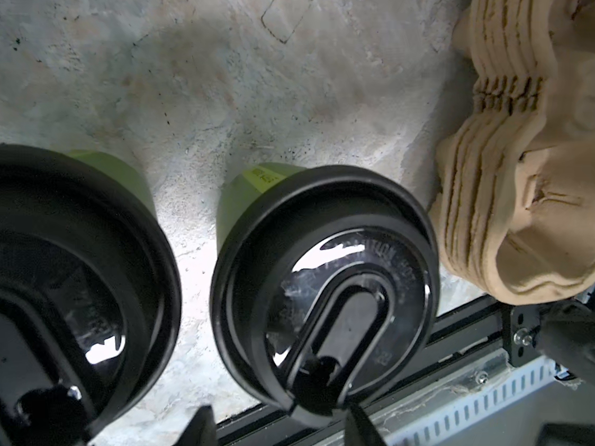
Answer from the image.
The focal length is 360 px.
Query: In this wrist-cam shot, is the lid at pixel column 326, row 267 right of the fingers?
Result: Yes.
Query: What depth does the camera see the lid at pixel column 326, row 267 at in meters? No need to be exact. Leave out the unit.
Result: 0.11
